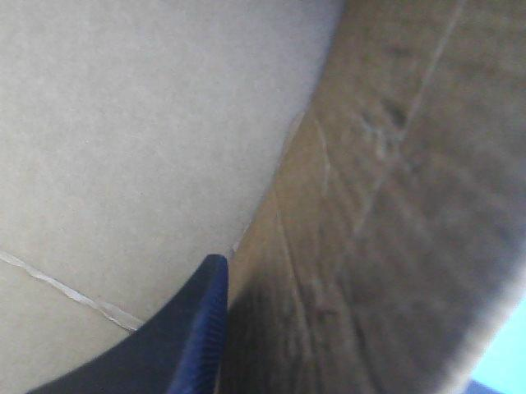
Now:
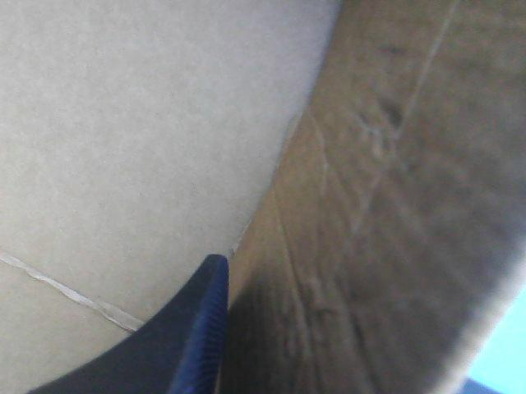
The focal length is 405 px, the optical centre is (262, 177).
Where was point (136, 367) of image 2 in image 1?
on the gripper
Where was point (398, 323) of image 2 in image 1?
on the gripper
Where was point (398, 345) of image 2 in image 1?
on the gripper
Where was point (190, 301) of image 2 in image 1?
on the gripper
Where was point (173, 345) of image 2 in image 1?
on the gripper
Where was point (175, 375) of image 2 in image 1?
on the gripper
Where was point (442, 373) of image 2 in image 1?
on the gripper
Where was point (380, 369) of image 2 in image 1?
on the gripper
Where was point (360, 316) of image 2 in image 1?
on the gripper
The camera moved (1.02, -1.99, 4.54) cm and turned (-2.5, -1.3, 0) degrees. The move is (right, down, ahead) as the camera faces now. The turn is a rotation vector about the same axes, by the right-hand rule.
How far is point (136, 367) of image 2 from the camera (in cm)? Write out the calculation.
In image 1: it moves with the camera, so can't triangulate
Depth ≈ 6.5 cm
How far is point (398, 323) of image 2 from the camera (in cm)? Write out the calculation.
In image 1: it moves with the camera, so can't triangulate
Depth ≈ 6.9 cm
